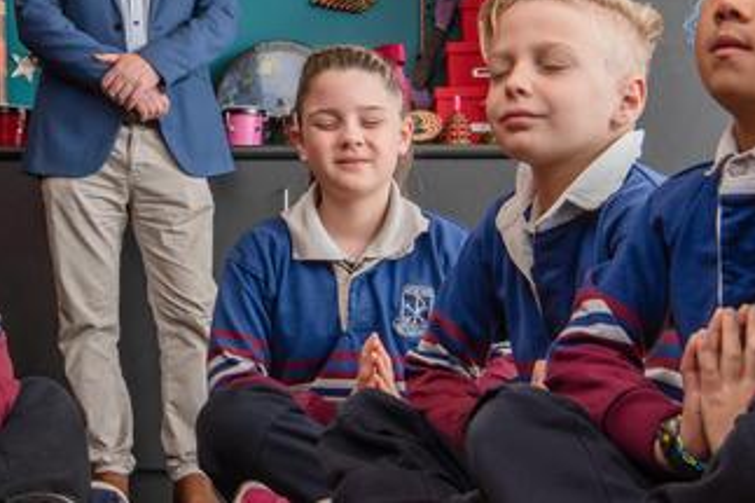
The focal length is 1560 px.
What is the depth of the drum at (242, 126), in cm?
383.2
